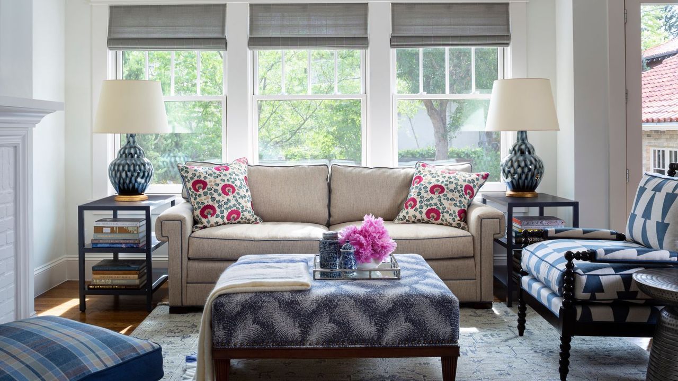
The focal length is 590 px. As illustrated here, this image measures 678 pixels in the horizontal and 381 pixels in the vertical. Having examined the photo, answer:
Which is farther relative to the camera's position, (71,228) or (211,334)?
(71,228)

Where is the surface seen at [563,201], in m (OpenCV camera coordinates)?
(1.55, 0.07, 4.07)

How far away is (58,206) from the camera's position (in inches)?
185

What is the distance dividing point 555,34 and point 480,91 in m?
0.77

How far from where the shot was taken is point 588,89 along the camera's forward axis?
454 centimetres

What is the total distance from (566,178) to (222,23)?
3040mm

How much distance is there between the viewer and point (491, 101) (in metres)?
4.38

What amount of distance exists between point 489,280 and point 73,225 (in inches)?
130

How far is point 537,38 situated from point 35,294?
14.3 ft

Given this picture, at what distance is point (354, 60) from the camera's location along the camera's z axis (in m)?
4.90

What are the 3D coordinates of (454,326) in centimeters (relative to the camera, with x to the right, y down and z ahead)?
(50, 59, 254)

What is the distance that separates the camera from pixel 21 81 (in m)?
2.91

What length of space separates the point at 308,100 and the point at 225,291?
2622 mm

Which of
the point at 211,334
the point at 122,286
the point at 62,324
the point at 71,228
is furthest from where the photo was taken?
the point at 71,228

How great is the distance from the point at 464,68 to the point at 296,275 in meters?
2.87

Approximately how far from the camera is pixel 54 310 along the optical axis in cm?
393

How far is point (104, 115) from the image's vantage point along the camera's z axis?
4090mm

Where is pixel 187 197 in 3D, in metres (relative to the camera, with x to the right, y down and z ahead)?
(-1.09, 0.05, 4.24)

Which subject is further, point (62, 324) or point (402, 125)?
point (402, 125)

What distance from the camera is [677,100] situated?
4.49 m

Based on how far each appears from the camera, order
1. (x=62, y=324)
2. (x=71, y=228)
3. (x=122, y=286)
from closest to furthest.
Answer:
(x=62, y=324), (x=122, y=286), (x=71, y=228)

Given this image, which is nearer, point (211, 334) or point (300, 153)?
point (211, 334)

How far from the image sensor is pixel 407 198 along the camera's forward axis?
4387mm
